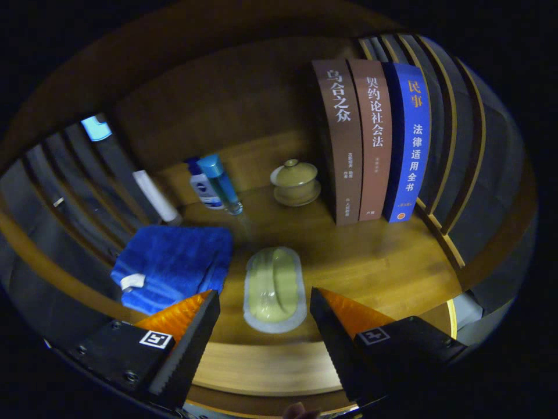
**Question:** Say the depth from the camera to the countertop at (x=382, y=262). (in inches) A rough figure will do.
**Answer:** 9 in.

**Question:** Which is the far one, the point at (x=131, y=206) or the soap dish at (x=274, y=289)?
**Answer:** That would be the point at (x=131, y=206).

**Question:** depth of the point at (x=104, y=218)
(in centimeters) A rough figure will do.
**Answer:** 23 cm from the camera.

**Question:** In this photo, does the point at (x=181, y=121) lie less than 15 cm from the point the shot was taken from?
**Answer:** no

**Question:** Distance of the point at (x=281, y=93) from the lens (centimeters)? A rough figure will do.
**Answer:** 27 cm or so.

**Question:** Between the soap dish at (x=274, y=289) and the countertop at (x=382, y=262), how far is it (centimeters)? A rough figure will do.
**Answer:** It comes to 15 cm.

